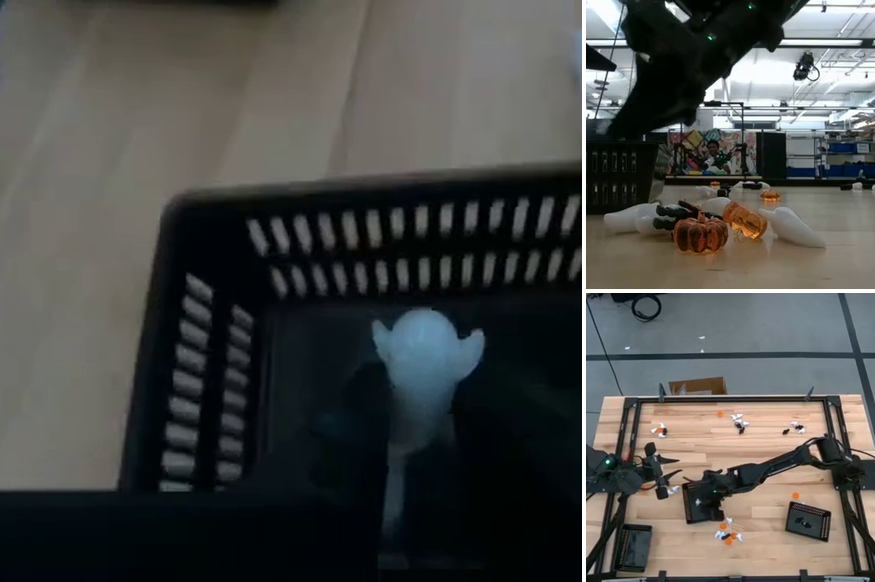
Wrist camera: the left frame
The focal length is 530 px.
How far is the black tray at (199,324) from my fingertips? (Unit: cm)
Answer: Close to 7.5 cm.
